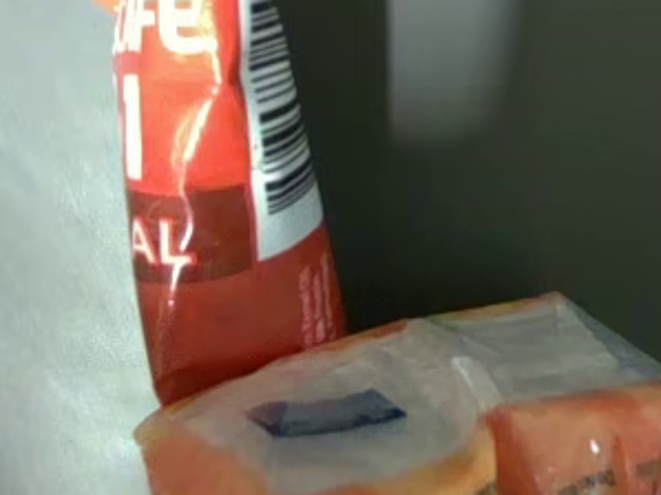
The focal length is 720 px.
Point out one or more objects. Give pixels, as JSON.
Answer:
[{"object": "orange pack", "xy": [429, 454]}, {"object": "red sachet", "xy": [204, 135]}]

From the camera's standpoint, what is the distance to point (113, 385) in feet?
0.31

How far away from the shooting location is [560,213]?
3.35 inches

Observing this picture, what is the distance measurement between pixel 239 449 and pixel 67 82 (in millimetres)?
48

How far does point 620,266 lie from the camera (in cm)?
8.6

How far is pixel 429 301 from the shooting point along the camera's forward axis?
8.9 cm

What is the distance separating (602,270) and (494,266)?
0.044 feet

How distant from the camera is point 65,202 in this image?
0.09 meters

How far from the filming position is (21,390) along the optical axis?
97 mm

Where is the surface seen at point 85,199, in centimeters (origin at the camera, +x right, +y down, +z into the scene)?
(-2.9, -0.6, 9.0)

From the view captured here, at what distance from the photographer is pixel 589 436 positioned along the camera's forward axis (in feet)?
0.20

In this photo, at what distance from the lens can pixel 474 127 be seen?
3.30 inches

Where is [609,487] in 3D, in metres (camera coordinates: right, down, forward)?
(0.025, 0.021, 0.062)

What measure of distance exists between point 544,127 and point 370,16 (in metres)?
0.02

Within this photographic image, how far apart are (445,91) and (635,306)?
36mm
